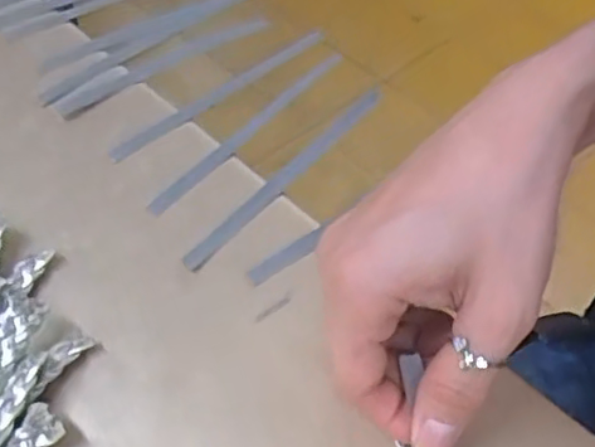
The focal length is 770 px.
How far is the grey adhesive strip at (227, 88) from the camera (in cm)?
38.6
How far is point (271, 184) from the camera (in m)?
0.347
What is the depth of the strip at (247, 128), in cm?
37.1
